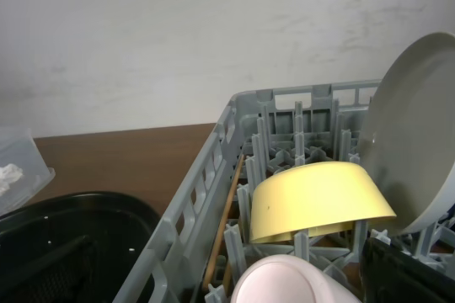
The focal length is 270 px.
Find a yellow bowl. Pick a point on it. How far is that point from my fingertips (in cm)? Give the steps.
Where the fingertips would meet: pixel (227, 251), depth ≈ 9.5 cm
Yellow bowl: pixel (320, 196), depth ≈ 19.9 cm
Ahead = object depth - fingertip depth = 19.9 - 9.5 = 10.4 cm
Right of the fingertips ≈ 6.8 cm
Down from the fingertips ≈ -0.1 cm
Distance = √(ahead² + right² + down²) = √(10.4² + 6.8² + (-0.1)²) = 12.4 cm
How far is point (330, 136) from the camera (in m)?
0.450
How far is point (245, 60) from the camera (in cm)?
57.8
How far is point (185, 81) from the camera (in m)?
0.619
